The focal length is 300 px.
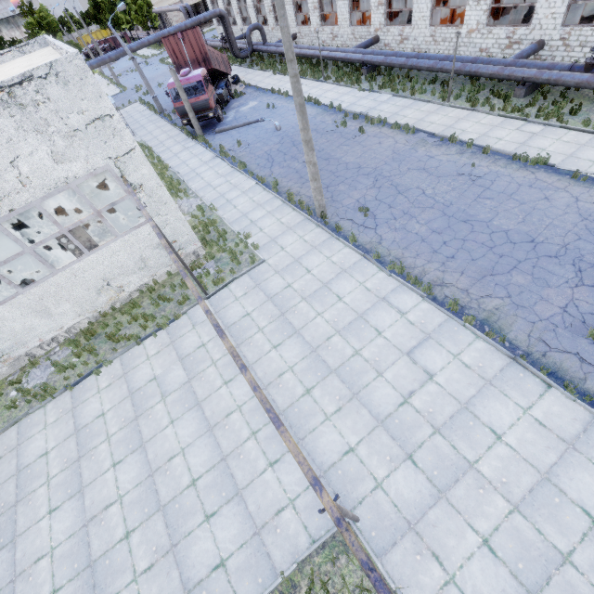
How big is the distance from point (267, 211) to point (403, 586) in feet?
47.7

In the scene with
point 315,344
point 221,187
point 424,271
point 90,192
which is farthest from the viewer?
point 90,192

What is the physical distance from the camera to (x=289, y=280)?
12117mm

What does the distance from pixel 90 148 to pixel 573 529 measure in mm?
16199

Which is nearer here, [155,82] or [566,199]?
[566,199]

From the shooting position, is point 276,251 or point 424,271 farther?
point 276,251

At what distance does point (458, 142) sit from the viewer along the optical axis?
1540 cm

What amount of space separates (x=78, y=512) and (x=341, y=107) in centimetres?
2516

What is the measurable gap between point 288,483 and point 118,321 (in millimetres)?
9543

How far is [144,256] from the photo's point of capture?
12.9 meters

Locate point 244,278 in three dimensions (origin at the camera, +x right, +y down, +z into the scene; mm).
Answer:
(-2258, -779, 12789)

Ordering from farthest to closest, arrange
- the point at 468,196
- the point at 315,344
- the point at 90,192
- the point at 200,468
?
the point at 90,192 > the point at 468,196 > the point at 315,344 > the point at 200,468

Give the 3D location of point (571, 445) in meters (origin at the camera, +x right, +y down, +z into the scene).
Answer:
(6.34, 3.42, 6.87)

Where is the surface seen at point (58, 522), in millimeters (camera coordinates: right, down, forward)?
(-6764, 6397, 8406)

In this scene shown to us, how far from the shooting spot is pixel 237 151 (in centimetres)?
2092

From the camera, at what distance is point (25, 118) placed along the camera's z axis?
8625mm

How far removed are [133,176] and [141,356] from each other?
6761mm

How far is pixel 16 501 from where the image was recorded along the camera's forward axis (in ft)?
29.7

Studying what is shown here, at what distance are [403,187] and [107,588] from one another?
17155 millimetres

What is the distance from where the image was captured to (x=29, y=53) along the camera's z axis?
2464 centimetres

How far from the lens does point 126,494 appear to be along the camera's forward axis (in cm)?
845

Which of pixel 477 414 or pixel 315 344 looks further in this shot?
pixel 315 344

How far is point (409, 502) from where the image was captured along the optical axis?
6.90 meters
